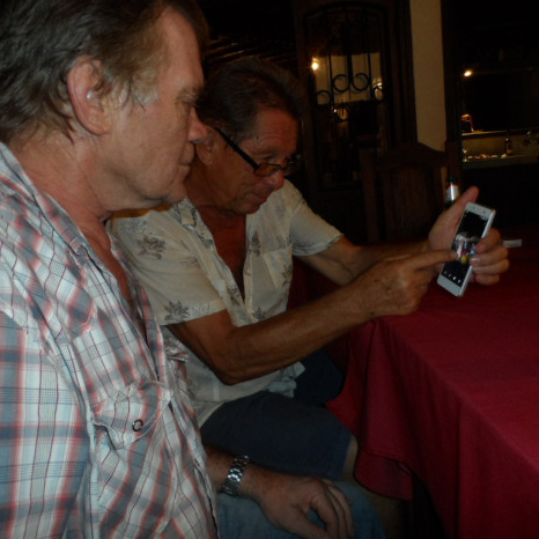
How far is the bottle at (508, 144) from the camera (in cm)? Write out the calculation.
Edges: (508, 133), (508, 156)
Actual size ≈ 21.8 cm
Apparent size = 156 - 133 = 23 px
Focal length ≈ 510 px
Depth = focal length · actual size / apparent size = 510 · 21.8 / 23 = 483.4 cm
